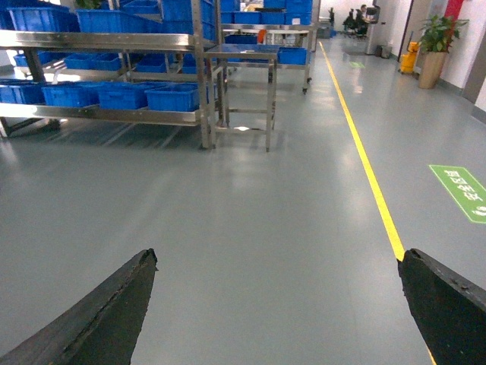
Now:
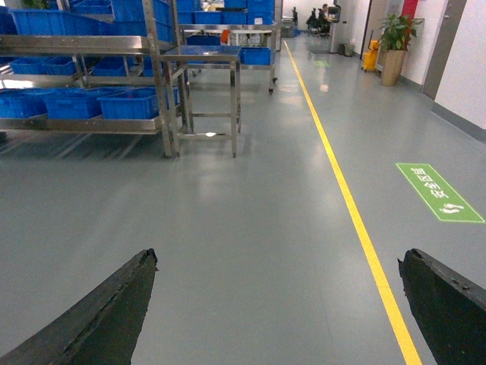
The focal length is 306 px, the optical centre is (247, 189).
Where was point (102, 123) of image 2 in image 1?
[147, 114]
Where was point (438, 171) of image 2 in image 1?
[473, 175]
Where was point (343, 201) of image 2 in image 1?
[373, 198]
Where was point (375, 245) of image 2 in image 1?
[403, 241]
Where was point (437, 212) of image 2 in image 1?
[469, 214]
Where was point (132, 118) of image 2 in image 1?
[174, 110]
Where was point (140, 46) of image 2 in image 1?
[186, 43]
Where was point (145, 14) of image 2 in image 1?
[193, 13]
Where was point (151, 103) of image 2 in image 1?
[192, 96]
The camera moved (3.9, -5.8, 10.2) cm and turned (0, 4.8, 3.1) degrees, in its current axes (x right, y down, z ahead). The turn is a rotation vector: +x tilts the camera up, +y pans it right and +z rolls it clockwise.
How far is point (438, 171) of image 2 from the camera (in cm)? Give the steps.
Same point in image 1: (473, 175)
Lens distortion: small
Corrected for the turn = (473, 175) rotated by (0, -4.8, -3.1) degrees = (435, 165)
Shift in y = 165 - 171 = -6 px, too small to triangulate
Depth by eye ≈ 231.5 cm
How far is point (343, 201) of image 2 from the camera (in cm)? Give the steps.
Same point in image 1: (373, 198)
Lens distortion: small
Corrected for the turn = (373, 198) rotated by (0, -4.8, -3.1) degrees = (344, 192)
Shift in y = 192 - 201 = -9 px, too small to triangulate
Depth by eye ≈ 193.2 cm
